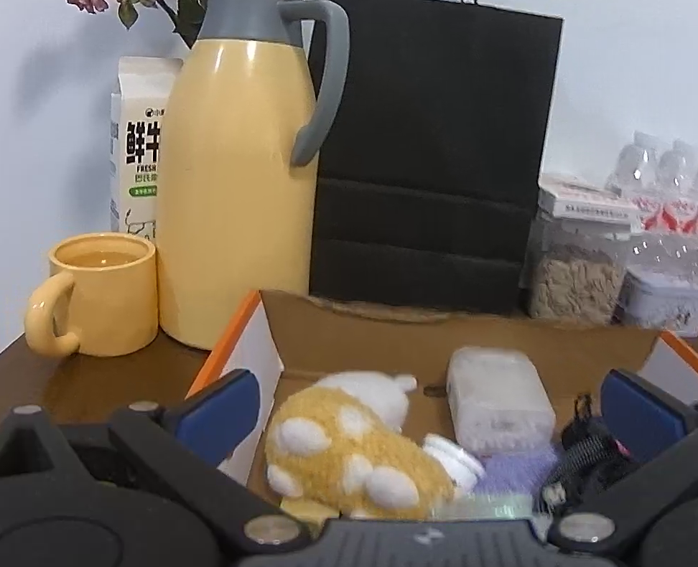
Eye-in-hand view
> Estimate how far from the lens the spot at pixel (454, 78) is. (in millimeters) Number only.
499
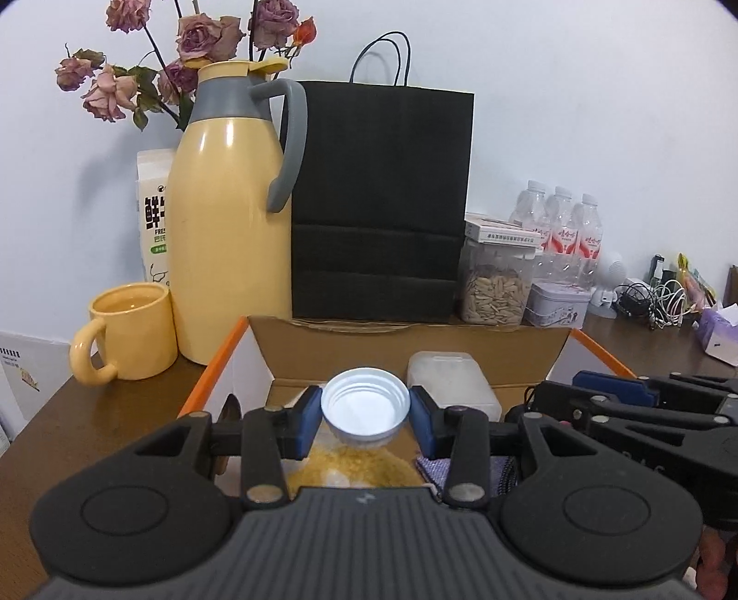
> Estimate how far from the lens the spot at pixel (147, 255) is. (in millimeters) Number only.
362
